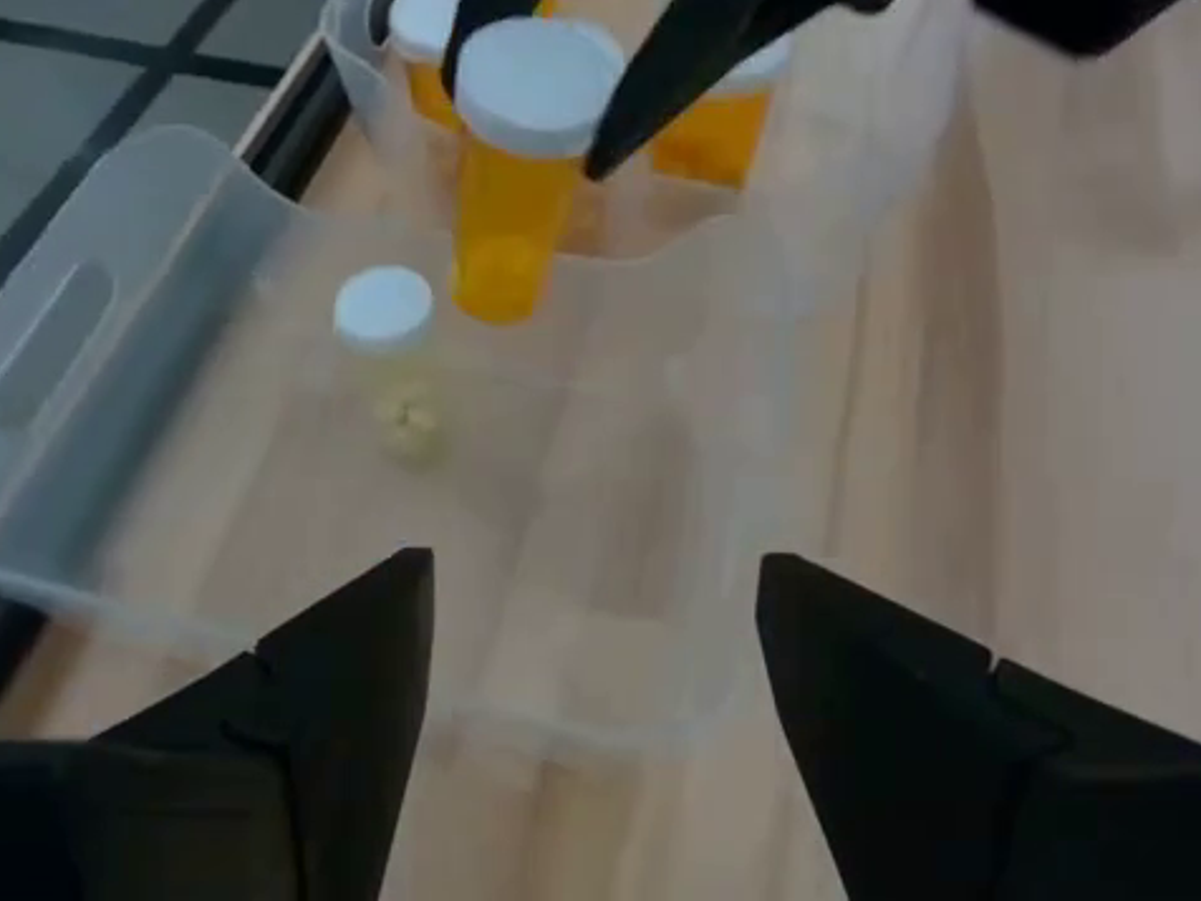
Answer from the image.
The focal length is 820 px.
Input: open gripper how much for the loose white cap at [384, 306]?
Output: Approx. 26 millimeters
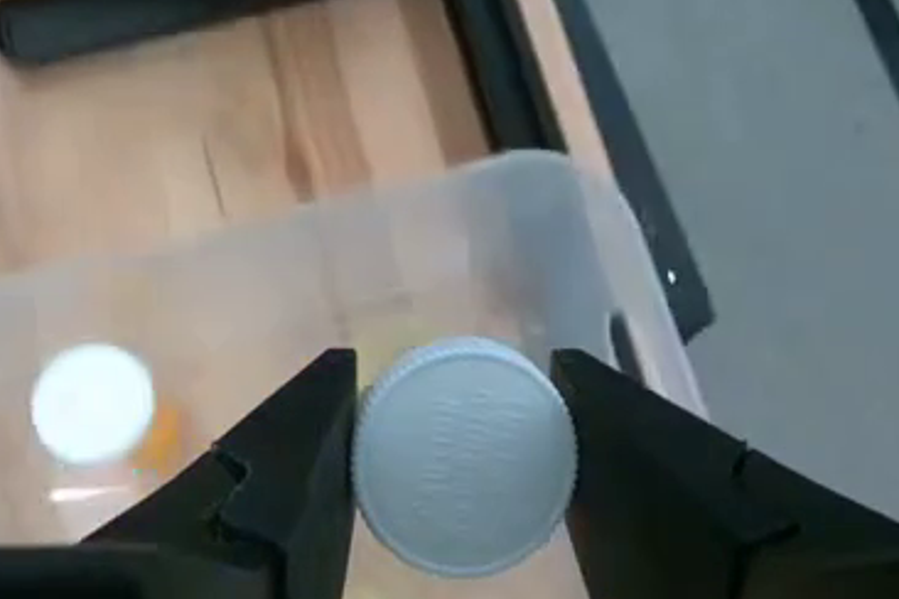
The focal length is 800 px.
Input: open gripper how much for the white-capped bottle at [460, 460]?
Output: Approx. 25 millimeters
